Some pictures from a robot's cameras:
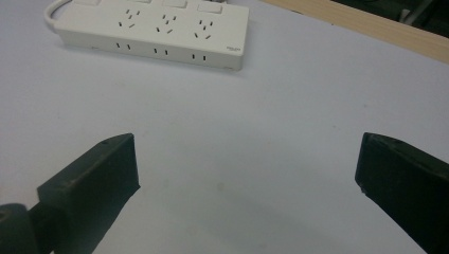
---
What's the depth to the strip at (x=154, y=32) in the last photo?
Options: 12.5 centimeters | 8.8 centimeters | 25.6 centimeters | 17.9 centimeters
25.6 centimeters
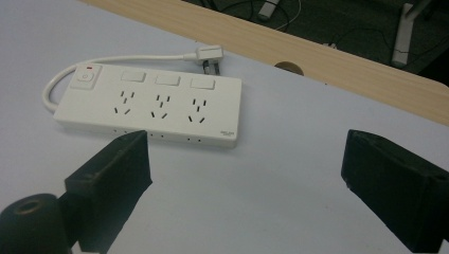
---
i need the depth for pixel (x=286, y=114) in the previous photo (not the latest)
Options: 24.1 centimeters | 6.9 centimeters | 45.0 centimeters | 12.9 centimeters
24.1 centimeters
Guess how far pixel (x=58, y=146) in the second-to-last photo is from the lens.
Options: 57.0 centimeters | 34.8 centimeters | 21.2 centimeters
21.2 centimeters
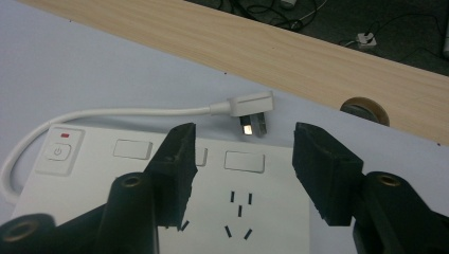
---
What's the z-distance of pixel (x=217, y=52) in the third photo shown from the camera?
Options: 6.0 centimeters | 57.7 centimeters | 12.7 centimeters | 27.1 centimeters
27.1 centimeters
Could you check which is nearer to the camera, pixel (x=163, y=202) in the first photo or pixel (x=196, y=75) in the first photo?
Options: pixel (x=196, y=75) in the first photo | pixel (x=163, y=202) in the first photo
pixel (x=163, y=202) in the first photo
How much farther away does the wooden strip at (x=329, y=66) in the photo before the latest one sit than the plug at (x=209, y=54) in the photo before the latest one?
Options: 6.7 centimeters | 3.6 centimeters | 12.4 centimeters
6.7 centimeters
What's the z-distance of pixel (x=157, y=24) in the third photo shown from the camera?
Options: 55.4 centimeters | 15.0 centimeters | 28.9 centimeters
28.9 centimeters
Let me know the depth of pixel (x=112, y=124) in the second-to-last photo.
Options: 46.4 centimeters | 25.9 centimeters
25.9 centimeters
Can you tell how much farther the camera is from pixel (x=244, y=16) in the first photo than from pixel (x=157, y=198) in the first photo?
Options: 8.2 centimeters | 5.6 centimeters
8.2 centimeters
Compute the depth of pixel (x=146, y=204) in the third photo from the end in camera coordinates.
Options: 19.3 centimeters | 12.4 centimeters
19.3 centimeters
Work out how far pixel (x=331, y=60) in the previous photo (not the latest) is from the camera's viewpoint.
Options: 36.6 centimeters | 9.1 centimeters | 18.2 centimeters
36.6 centimeters
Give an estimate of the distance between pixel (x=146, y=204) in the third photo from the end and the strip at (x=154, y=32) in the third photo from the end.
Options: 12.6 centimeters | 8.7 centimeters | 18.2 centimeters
18.2 centimeters
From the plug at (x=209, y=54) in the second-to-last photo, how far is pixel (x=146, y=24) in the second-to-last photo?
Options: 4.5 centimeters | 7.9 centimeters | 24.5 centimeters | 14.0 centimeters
14.0 centimeters
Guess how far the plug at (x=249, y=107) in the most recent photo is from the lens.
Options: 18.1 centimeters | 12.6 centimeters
18.1 centimeters
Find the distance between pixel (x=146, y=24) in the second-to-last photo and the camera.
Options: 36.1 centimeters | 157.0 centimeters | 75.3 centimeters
36.1 centimeters
